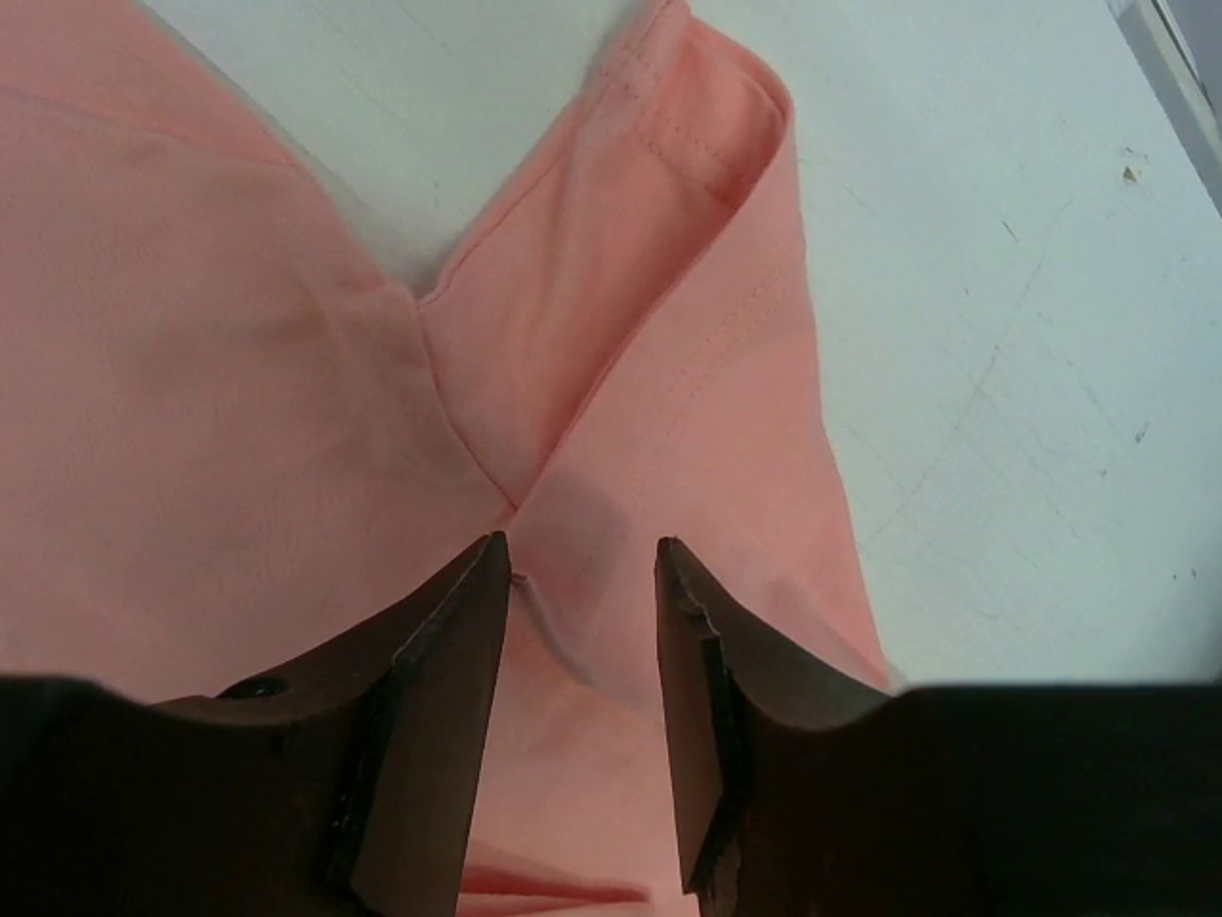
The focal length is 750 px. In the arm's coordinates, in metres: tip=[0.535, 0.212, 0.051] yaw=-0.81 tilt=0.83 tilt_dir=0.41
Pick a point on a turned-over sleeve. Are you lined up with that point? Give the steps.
Turned-over sleeve: at (669, 174)
Going straight down, the gripper lands at: (543, 526)
Gap right in the picture ≈ 0.029 m
Gap up in the picture ≈ 0.081 m
Picture right, in the arm's axes = (cos(yaw), sin(yaw)) = (cos(-0.81), sin(-0.81)) = (0.689, -0.724)
Picture up, in the arm's axes = (-sin(yaw), cos(yaw)) = (0.724, 0.689)
Move = gap right × picture right + gap up × picture up = 0.029 × (0.689, -0.724) + 0.081 × (0.724, 0.689) = (0.079, 0.035) m
Goal = tip + move = (0.535, 0.212) + (0.079, 0.035) = (0.614, 0.247) m
Length of the move = √(0.079² + 0.035²) = 0.086 m
Lined up (within 0.02 m)? 0.086 ≥ 0.02, so no
